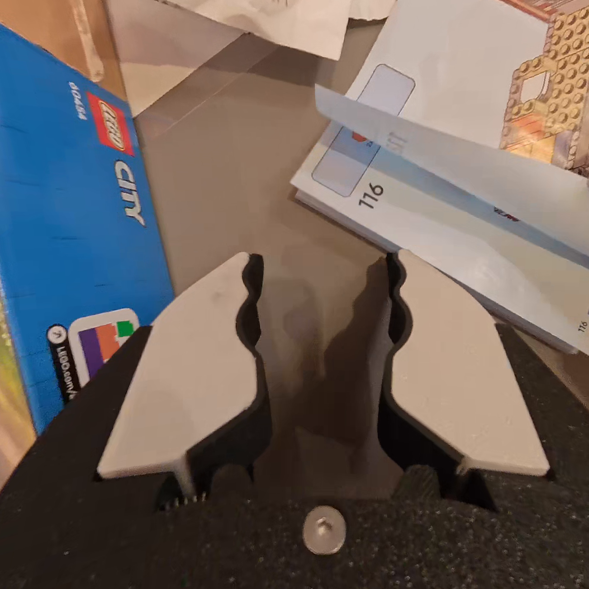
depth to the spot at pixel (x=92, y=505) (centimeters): 6
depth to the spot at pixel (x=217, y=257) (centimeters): 17
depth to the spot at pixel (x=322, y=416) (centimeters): 17
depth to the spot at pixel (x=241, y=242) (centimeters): 16
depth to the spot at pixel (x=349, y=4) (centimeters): 13
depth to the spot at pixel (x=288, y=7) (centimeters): 13
